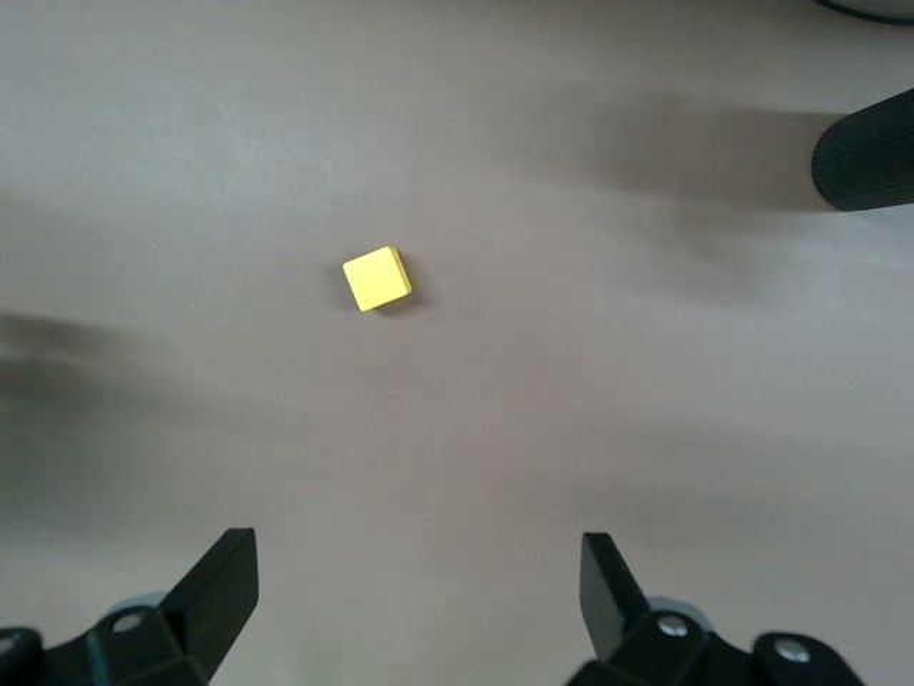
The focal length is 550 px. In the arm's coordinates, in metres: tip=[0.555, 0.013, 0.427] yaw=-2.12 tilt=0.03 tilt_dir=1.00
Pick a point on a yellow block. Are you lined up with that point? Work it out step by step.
Yellow block: pixel (376, 275)
Going straight down, the gripper lands at: (457, 355)
Gap right in the picture ≈ -0.075 m
Gap up in the picture ≈ 0.084 m
Picture right, in the arm's axes = (cos(yaw), sin(yaw)) = (cos(-2.12), sin(-2.12)) = (-0.522, -0.853)
Picture up, in the arm's axes = (-sin(yaw), cos(yaw)) = (0.853, -0.522)
Move = gap right * picture right + gap up * picture up = -0.075 * (-0.522, -0.853) + 0.084 * (0.853, -0.522) = (0.111, 0.020) m
New position = tip + move = (0.555, 0.013) + (0.111, 0.020) = (0.666, 0.033) m
Distance to move = sqrt(0.111^2 + 0.020^2) = 0.113 m
Lined up (within 0.02 m)? 0.113 >= 0.02, so no
